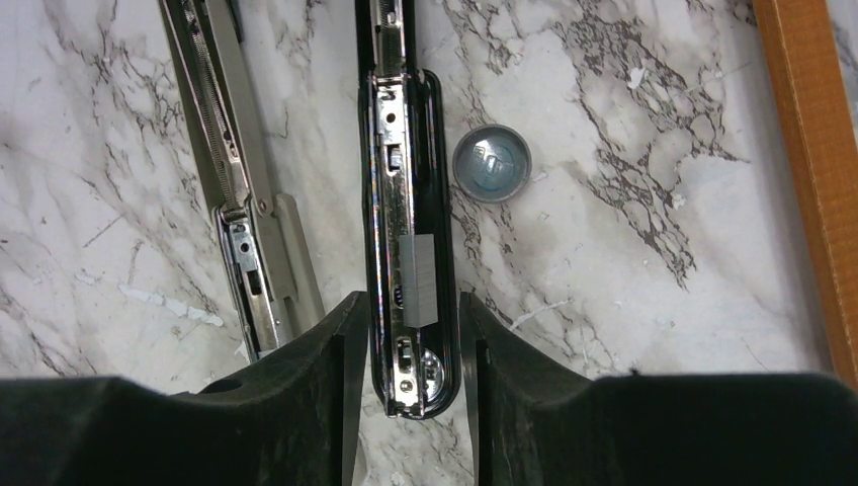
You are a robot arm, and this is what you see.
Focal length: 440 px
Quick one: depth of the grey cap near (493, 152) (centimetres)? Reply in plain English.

Seen from the camera, the grey cap near (493, 152) lies at a depth of 18.2cm.

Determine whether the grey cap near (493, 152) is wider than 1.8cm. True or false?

True.

